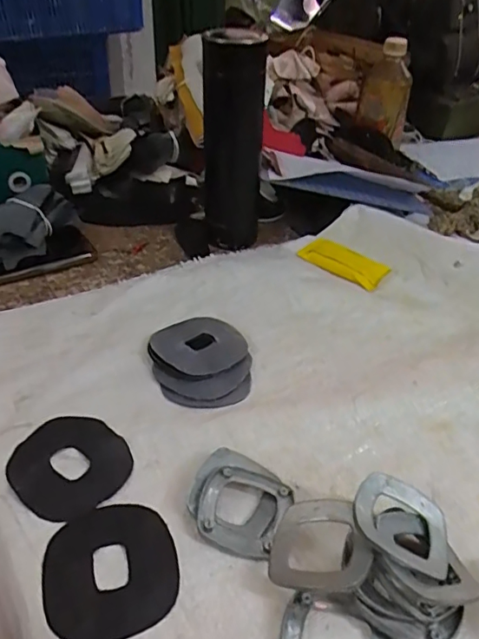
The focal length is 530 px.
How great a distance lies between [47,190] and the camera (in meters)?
0.637

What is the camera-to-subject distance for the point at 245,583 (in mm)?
317

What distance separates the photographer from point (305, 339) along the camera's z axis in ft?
1.666

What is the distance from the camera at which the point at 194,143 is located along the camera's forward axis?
0.775 meters

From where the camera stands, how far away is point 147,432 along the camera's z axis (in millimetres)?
400

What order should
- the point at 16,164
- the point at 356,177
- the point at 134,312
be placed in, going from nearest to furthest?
the point at 134,312
the point at 16,164
the point at 356,177

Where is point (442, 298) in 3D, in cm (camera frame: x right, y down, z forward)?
(22.0, -2.3, 57.1)

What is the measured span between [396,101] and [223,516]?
0.669 m

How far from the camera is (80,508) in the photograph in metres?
0.345

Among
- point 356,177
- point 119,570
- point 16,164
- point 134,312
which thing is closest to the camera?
point 119,570

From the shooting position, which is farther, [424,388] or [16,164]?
[16,164]

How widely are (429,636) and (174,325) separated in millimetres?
320

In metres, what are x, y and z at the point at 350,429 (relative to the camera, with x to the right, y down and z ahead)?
(0.087, 0.086, 0.412)

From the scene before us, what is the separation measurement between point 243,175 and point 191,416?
0.337 m

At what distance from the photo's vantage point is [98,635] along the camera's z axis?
0.286 meters

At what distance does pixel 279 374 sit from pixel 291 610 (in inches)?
8.00

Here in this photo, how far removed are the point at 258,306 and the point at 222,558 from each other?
0.267 m

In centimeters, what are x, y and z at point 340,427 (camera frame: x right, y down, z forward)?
(7.9, 8.5, 41.3)

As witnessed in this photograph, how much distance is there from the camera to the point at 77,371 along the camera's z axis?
44.9cm

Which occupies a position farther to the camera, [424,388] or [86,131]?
[86,131]

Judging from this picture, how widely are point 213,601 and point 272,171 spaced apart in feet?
1.671

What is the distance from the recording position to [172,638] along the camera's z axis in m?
0.289
